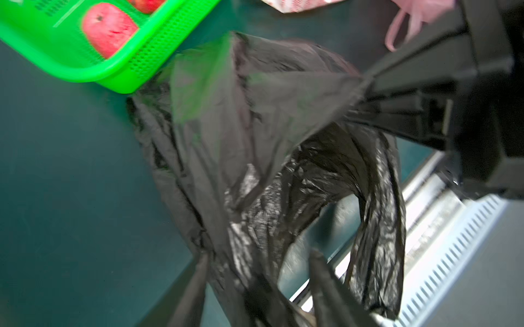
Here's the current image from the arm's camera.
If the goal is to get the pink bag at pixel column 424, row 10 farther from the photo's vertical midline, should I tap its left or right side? Left
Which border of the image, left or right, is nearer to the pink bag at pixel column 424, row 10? Right
